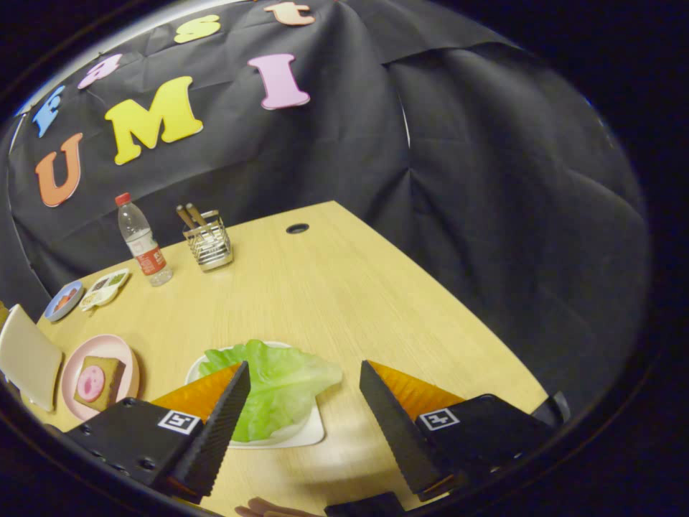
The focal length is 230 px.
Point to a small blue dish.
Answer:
(62, 300)

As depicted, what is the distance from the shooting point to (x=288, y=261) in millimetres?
439

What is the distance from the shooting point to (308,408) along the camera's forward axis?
0.16 metres

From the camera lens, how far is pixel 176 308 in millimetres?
315

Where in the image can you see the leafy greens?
(275, 384)

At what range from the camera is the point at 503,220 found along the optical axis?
539 millimetres

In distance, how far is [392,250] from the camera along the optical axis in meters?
0.43

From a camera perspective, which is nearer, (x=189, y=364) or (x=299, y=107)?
(x=189, y=364)

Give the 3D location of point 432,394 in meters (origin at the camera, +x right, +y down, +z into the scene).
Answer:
(0.049, 0.078, 0.092)

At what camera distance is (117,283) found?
1.185ft

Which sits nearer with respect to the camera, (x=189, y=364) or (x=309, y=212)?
(x=189, y=364)

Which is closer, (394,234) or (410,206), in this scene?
(410,206)

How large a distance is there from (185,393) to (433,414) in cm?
11.8

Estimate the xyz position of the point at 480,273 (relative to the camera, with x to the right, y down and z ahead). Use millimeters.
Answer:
(458, 52, 672)

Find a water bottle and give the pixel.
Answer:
(143, 241)

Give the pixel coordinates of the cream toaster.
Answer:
(28, 355)

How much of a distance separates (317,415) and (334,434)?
1.10 inches

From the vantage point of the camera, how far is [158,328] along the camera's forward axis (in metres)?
0.27

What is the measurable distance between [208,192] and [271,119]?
1.200 ft

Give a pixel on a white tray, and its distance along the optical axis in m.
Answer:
(308,433), 0.140 m

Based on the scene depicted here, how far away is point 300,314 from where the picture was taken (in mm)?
300

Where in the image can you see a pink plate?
[126, 357]

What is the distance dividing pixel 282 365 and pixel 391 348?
0.391ft
